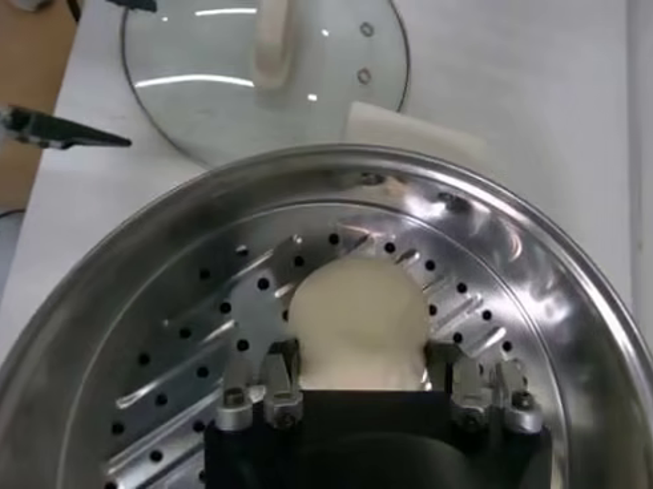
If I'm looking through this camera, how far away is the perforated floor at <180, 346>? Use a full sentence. From the look of it, the perforated floor at <180, 346> is 239mm from the camera.
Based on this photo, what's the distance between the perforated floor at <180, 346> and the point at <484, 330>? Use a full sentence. Taking depth into account, the perforated floor at <180, 346> and the point at <484, 330> are 177mm apart.
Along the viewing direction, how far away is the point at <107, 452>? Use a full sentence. From where the picture was taken, the point at <107, 452> is about 224mm away.
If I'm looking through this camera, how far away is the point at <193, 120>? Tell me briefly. The camera is separated from the point at <193, 120> by 407mm.
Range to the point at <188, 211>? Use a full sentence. From the viewpoint of this photo, the point at <188, 211> is 211mm away.
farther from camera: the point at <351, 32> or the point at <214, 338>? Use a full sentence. Given the point at <351, 32> and the point at <214, 338>, the farther one from the lens is the point at <351, 32>.
